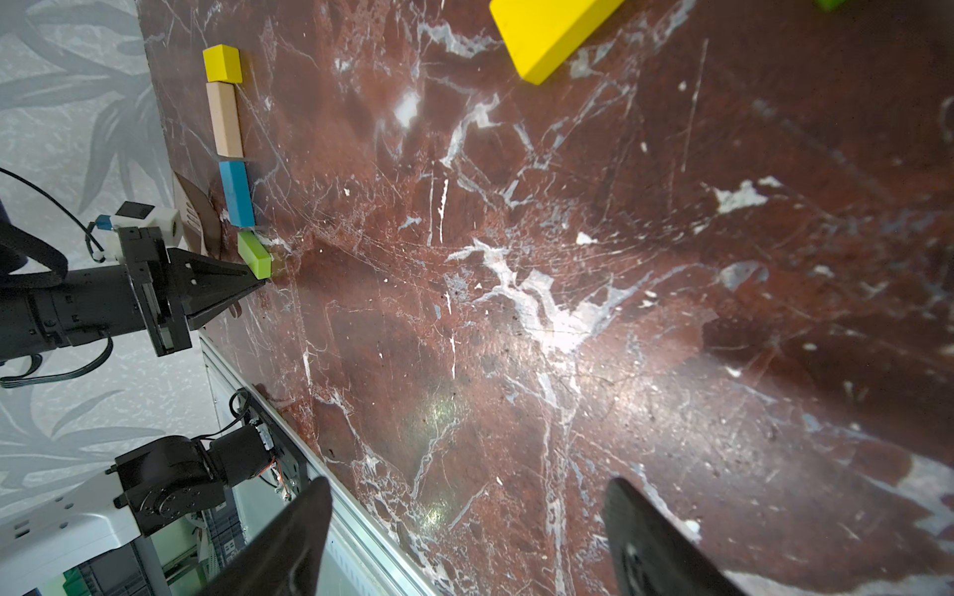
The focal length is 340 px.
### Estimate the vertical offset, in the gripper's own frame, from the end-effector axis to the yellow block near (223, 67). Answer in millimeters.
Up by 127 mm.

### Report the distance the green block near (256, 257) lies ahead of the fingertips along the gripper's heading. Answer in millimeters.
260 mm.

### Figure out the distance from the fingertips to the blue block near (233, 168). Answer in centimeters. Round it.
37 cm.

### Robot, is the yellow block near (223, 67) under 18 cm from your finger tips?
Nope.

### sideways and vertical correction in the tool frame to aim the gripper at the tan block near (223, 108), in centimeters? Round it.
Left by 23 cm; up by 10 cm.

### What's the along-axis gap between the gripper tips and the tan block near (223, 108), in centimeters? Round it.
29 cm.

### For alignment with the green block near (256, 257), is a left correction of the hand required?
Yep.

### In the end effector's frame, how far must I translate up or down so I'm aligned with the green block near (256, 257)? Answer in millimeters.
Down by 29 mm.

